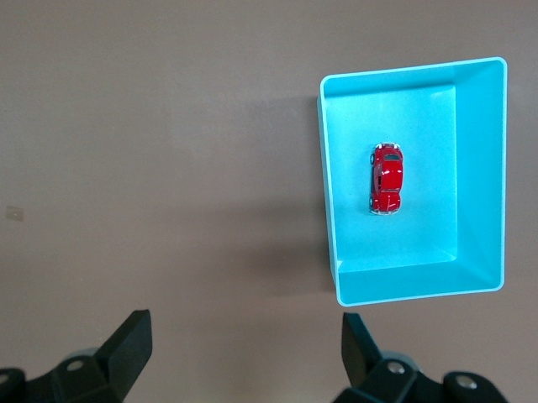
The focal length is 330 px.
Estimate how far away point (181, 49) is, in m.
0.507
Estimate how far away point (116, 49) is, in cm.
50.6
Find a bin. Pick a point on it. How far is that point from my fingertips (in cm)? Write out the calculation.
Where the fingertips would meet: pixel (249, 321), depth ≈ 16.4 cm
Bin: pixel (412, 239), depth ≈ 55.2 cm
Forward = object depth - fingertip depth = 55.2 - 16.4 = 38.8 cm
Right of the fingertips ≈ 25.1 cm
Down from the fingertips ≈ 0.3 cm
Straight-line distance = √(forward² + right² + down²) = √(38.8² + 25.1² + 0.3²) = 46.2 cm
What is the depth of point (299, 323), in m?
0.578
